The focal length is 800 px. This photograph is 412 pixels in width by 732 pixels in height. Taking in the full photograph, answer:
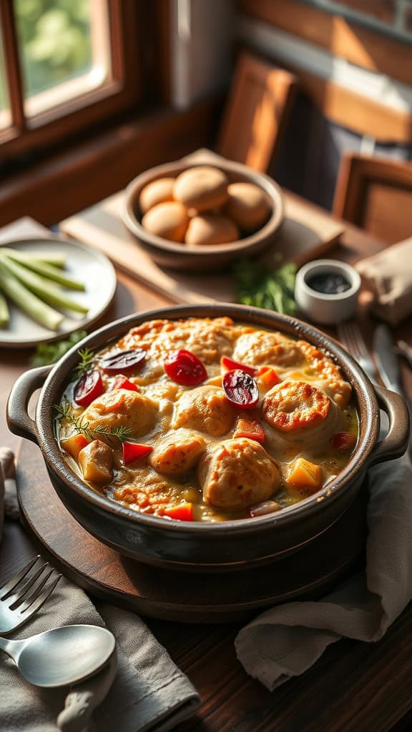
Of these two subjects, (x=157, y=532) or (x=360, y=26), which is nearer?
(x=157, y=532)

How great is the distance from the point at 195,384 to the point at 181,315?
0.25 meters

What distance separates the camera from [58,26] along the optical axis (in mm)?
3666

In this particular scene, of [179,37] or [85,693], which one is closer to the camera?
[85,693]

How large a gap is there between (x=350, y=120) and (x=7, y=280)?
214cm

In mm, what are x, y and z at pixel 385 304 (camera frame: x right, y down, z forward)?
(529, -182, 2344)

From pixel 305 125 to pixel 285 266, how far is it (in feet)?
6.17

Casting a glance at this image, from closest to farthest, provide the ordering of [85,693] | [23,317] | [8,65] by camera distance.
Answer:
1. [85,693]
2. [23,317]
3. [8,65]

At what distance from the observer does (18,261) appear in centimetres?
251

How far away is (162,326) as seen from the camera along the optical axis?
1.97m

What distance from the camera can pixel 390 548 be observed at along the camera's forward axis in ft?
5.38

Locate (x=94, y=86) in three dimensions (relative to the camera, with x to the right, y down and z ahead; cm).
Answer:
(-55, -137, 392)

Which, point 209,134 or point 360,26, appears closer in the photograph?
point 360,26

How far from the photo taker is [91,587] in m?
1.62

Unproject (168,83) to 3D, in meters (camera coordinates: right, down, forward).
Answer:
(-0.19, -1.46, 4.12)

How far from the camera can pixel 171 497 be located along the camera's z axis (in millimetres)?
1569

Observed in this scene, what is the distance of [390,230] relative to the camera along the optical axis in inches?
129

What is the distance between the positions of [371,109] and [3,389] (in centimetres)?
241

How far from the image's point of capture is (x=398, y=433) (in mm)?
1639

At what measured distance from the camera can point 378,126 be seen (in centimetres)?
373

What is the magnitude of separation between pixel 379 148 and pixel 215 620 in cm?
282

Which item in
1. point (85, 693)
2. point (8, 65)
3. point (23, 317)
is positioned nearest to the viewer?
point (85, 693)

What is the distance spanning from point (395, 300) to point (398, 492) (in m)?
0.76
